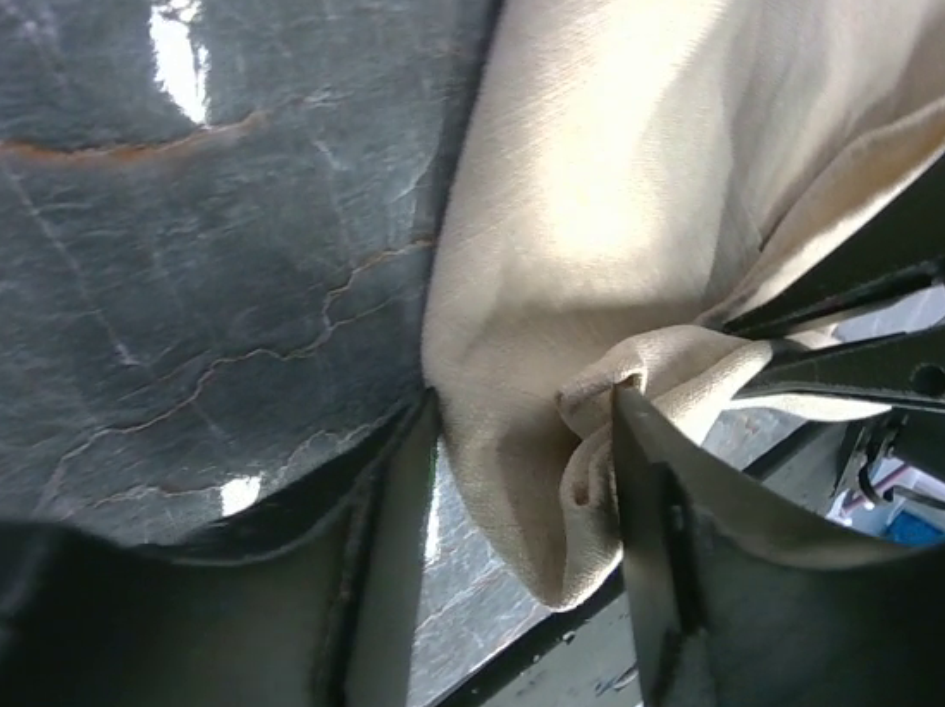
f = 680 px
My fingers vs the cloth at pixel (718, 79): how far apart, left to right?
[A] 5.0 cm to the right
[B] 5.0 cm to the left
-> A
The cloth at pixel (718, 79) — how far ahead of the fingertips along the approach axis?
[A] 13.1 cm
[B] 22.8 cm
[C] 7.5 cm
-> C
